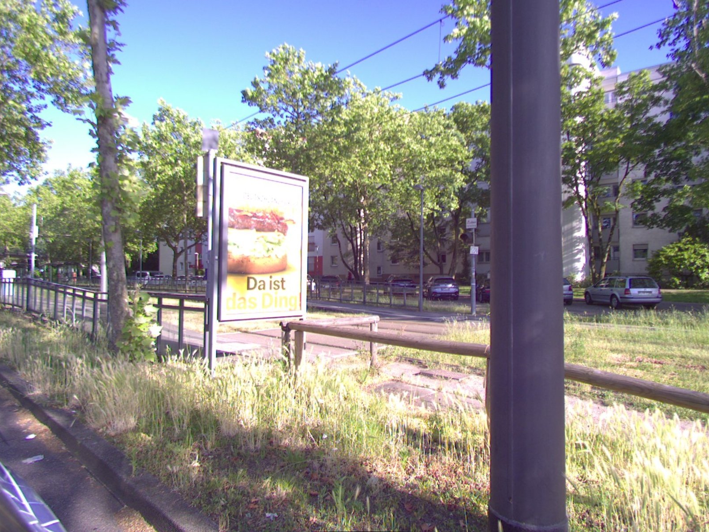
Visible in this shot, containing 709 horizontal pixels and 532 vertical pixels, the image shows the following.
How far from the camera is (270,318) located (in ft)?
19.3

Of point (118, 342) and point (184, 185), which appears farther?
point (184, 185)

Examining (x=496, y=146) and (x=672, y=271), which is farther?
(x=672, y=271)

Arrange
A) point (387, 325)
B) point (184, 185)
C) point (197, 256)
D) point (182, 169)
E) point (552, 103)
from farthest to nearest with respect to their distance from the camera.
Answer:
point (197, 256)
point (184, 185)
point (182, 169)
point (387, 325)
point (552, 103)

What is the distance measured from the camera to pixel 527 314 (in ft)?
45.9

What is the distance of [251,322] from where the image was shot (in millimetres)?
5749

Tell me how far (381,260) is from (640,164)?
28.9m

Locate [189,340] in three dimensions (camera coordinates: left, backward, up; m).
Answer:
(3.41, -9.23, -1.50)

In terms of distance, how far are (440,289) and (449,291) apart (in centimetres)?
54

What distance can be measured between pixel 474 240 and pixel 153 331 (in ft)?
144

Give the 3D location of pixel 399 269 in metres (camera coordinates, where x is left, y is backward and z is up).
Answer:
(-5.38, -52.19, -0.46)

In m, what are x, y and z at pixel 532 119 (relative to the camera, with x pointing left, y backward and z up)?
(-0.78, -1.92, 0.63)

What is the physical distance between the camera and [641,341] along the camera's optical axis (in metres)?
8.89

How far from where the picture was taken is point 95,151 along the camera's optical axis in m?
5.70

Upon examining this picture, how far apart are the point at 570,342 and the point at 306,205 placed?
220 inches

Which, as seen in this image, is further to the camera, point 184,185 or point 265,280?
point 184,185

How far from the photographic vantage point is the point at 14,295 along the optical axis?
13.4m

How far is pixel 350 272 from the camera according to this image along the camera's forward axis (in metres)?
43.9

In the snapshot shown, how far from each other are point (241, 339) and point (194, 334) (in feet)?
4.52

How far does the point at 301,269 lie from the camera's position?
20.4 ft

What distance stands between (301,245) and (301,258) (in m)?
0.18

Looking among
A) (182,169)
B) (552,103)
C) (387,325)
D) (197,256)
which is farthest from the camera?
(197,256)

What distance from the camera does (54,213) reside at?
55828 mm
